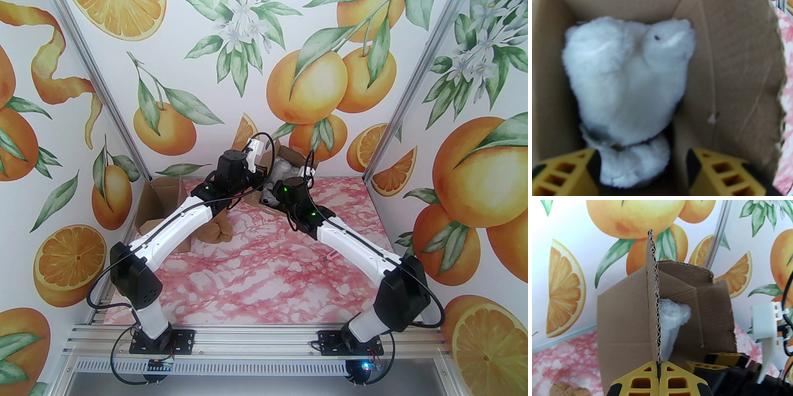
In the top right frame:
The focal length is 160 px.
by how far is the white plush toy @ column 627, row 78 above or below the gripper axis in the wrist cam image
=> up: 0.029 meters
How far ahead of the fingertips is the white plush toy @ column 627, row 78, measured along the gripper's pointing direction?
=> 0.050 meters
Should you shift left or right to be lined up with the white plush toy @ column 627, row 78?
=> left
